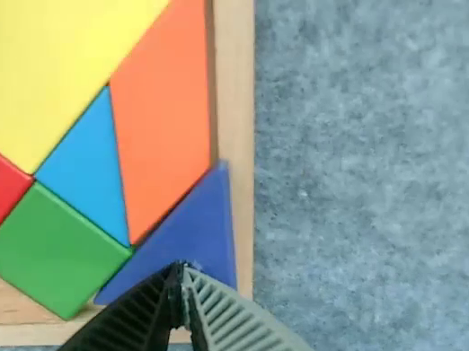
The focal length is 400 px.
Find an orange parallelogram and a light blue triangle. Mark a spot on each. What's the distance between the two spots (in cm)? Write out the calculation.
Orange parallelogram: pixel (163, 118), depth ≈ 10.8 cm
Light blue triangle: pixel (86, 176), depth ≈ 11.4 cm
Offset across the image ≈ 2.7 cm
Depth offset = 11.4 - 10.8 = 0.6 cm
Straight-line distance = √(offset across the image² + depth offset²) = √(2.7² + 0.6²) = 2.8 cm
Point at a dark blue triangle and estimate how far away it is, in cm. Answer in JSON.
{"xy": [199, 229], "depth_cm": 12.1}
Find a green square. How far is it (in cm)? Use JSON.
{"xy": [52, 250], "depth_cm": 12.4}
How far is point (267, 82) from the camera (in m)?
0.112
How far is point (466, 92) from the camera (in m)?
0.112
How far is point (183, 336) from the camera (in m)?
0.139
